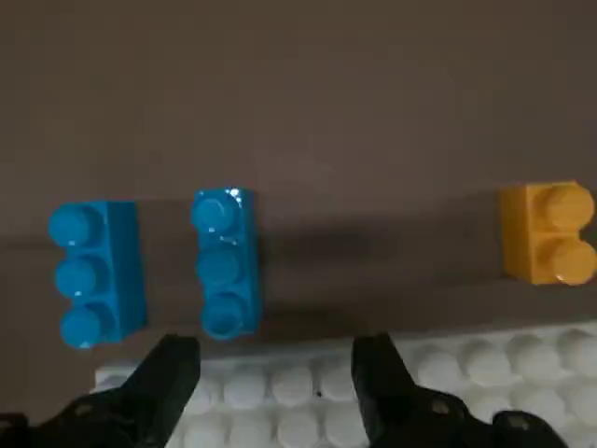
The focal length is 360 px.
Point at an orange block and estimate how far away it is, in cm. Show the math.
Location: (548, 231)
Edges: (546, 183), (550, 283)
Span in the image = sqrt((550 - 546)^2 + (283 - 183)^2) = 100 px
Actual span ≈ 6.2 cm
Depth = focal length * actual span / span in the image = 360 * 6.2 / 100 = 22.3 cm
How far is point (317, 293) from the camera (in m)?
0.267
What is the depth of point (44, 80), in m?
0.267
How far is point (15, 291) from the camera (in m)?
0.278
